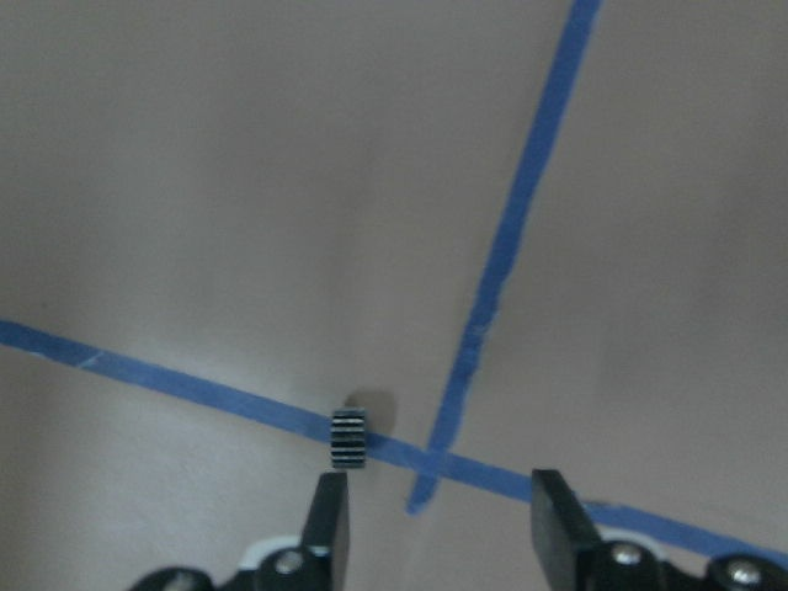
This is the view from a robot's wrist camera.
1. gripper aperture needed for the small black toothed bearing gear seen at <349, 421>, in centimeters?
1.3
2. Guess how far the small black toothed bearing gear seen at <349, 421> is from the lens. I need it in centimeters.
21.6
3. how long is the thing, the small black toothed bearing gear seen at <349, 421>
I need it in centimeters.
2.3
